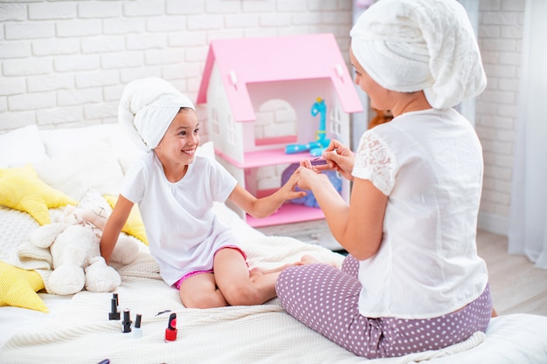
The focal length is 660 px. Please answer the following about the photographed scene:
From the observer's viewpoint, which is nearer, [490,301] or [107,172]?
[490,301]

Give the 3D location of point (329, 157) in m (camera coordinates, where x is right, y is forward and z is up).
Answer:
(0.16, 1.92, 0.07)

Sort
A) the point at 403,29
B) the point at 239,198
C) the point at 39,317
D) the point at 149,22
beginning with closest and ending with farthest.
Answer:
the point at 403,29
the point at 39,317
the point at 239,198
the point at 149,22

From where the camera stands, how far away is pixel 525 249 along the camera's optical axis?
3.35m

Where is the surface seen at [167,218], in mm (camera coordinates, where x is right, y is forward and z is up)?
(-350, 2170, -121)

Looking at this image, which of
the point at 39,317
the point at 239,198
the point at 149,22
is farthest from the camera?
the point at 149,22

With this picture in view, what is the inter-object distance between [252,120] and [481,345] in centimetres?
169

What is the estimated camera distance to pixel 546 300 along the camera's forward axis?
284 cm

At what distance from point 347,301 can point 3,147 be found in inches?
67.7

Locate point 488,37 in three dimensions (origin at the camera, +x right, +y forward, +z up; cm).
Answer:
(116, 357, 78)

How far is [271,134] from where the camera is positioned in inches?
147

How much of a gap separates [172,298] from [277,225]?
1275 millimetres

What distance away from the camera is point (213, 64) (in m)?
3.31

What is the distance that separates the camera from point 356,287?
178 centimetres

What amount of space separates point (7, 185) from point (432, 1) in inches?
63.9

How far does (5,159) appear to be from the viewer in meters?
2.65

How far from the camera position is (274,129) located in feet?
12.2

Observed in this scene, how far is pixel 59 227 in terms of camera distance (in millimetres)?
2199

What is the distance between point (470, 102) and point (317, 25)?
964mm

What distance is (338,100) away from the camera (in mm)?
3336

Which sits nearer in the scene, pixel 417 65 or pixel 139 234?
pixel 417 65

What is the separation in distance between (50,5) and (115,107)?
22.5 inches

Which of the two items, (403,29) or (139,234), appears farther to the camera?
(139,234)
